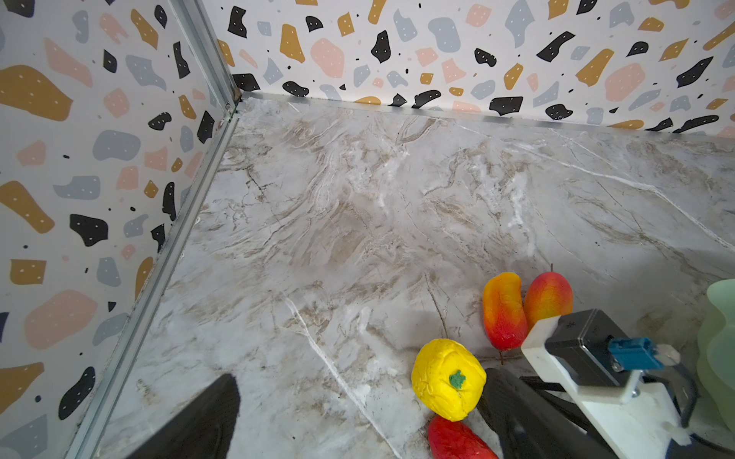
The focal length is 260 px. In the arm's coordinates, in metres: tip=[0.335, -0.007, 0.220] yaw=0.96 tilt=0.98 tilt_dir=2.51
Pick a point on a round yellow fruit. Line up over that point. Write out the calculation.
Round yellow fruit: at (448, 375)
Going straight down, the gripper lands at: (356, 394)
Offset right in the image ≈ 0.082 m
Offset up in the image ≈ 0.014 m
Image right, in the arm's axes = (cos(yaw), sin(yaw)) = (cos(0.96), sin(0.96)) = (0.574, 0.819)
Image up, in the arm's axes = (-sin(yaw), cos(yaw)) = (-0.819, 0.574)
Move = offset right · image right + offset up · image up = 0.082 · (0.574, 0.819) + 0.014 · (-0.819, 0.574) = (0.036, 0.075) m
Target = tip + move = (0.335, -0.007) + (0.036, 0.075) = (0.371, 0.068) m
Distance to move = √(0.036² + 0.075²) = 0.083 m
Already lined up (within 0.02 m)? 0.083 ≥ 0.02, so no
